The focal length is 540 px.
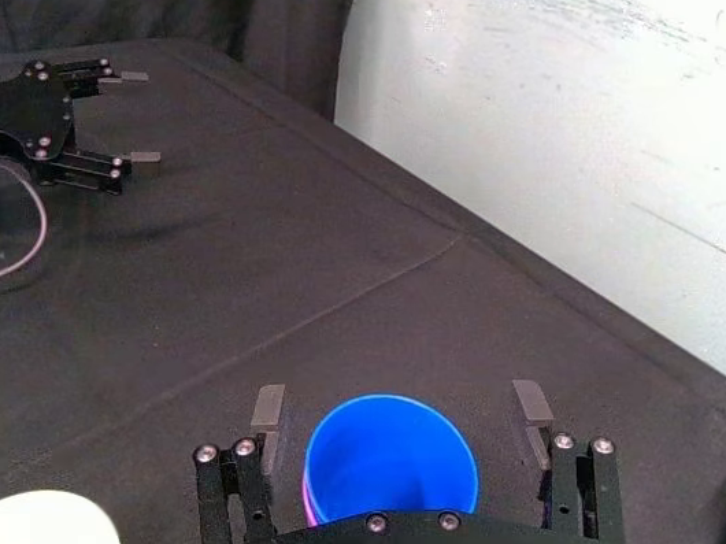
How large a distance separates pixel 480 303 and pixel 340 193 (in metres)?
0.176

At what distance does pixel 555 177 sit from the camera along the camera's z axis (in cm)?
72.7

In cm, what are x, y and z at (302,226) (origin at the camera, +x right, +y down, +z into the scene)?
(-5.2, -3.9, 46.2)

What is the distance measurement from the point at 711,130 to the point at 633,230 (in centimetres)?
14.7

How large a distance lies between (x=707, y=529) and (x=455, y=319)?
0.620 feet

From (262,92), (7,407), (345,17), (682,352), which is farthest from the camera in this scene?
(345,17)

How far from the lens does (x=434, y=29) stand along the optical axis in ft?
2.630

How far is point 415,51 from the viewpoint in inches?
33.34

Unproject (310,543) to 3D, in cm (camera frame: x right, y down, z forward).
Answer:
(-1.2, 6.0, 12.1)

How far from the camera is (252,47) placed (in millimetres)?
855

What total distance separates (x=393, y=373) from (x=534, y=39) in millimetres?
530

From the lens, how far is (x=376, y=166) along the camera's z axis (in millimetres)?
558

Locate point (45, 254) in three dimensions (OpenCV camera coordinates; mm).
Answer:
(-236, -13, 399)

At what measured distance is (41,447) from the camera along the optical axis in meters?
0.285

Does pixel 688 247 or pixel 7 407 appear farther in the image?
pixel 688 247

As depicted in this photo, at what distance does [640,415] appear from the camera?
1.133 feet

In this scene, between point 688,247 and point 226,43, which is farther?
point 226,43

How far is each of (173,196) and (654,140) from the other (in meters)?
0.523

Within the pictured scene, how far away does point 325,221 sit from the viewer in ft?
1.547

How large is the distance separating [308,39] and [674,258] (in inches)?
23.43

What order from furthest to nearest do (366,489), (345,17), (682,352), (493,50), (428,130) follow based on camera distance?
1. (428,130)
2. (345,17)
3. (493,50)
4. (682,352)
5. (366,489)

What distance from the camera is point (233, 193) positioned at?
0.490 meters
